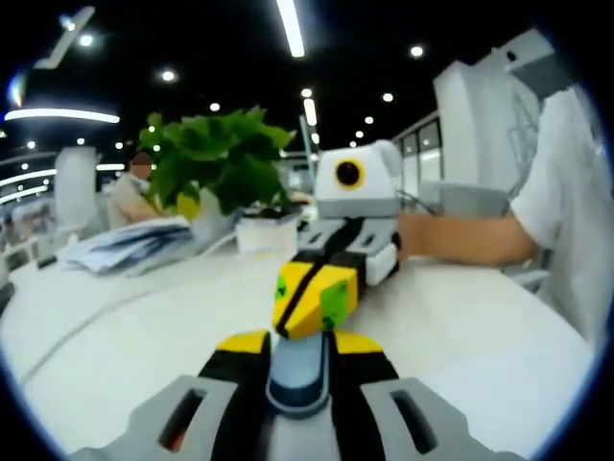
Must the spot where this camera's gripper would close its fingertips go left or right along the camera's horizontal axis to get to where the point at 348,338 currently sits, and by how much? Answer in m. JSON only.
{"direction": "right", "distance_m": 0.025}

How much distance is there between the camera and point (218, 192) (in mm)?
290

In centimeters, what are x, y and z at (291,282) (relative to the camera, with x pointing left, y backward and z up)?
(0.9, -12.0, -2.7)

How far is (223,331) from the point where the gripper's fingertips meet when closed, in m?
0.065

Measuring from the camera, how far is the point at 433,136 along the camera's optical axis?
3176 millimetres

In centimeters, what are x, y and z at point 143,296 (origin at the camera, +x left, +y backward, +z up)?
(18.3, -16.8, -6.5)

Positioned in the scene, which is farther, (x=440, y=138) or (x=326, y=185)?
(x=440, y=138)

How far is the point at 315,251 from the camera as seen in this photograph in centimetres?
15.3

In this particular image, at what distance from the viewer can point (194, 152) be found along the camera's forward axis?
0.777ft

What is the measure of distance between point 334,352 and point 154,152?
1.193 ft

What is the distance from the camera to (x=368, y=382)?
0.197 ft

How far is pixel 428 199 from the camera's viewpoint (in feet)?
1.801

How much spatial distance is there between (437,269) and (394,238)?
13.6 cm

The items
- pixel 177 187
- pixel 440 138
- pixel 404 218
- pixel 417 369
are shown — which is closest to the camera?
pixel 417 369

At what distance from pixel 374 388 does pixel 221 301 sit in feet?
0.536

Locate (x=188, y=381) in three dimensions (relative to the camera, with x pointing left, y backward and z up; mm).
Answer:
(44, -52, -53)

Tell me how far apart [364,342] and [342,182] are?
0.442ft

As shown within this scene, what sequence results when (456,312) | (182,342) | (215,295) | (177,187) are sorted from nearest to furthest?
(182,342) → (456,312) → (215,295) → (177,187)

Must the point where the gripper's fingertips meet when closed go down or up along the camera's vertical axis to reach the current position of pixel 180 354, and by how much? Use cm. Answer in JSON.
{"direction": "down", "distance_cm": 2.9}

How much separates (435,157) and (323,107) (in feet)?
8.511

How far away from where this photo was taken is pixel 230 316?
0.511ft

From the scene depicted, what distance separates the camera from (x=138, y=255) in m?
0.246

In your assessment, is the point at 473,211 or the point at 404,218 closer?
the point at 404,218

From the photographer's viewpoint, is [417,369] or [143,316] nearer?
[417,369]

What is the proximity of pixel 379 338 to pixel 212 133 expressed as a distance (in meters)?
0.372

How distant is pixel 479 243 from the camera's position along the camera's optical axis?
0.677 feet

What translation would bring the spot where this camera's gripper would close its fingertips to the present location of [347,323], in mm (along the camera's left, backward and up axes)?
(-34, -22, -15)
